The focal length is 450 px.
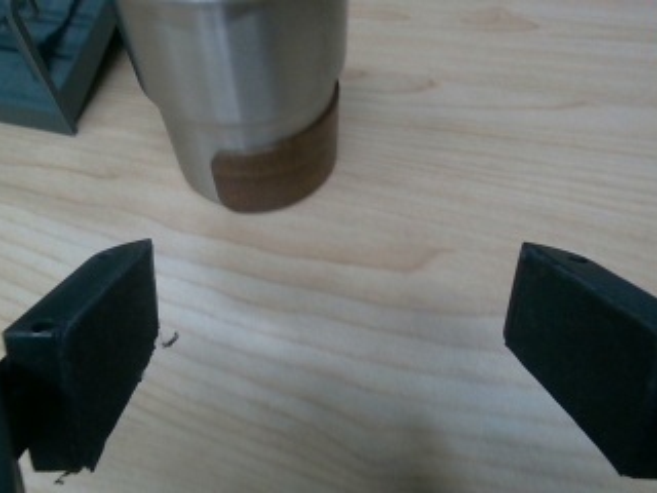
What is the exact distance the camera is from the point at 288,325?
143 millimetres

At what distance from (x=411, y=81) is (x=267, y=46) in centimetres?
11.8

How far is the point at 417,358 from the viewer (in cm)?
13.8

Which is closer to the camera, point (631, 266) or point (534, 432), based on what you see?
point (534, 432)

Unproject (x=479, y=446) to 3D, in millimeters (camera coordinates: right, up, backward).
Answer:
(40, -54, -124)

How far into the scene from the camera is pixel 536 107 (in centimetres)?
20.7

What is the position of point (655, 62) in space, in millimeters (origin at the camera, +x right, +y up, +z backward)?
(154, 87, -226)

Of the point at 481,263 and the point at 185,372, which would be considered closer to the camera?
the point at 185,372

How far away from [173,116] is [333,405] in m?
0.10

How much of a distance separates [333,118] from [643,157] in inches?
4.98

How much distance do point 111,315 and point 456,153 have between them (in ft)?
0.52

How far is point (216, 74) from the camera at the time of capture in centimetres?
12.0

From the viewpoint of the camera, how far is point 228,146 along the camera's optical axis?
0.470 ft

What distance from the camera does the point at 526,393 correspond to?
0.13 metres

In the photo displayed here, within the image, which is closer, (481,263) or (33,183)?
(481,263)

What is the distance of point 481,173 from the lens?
18.3 cm

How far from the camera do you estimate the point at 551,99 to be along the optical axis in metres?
0.21
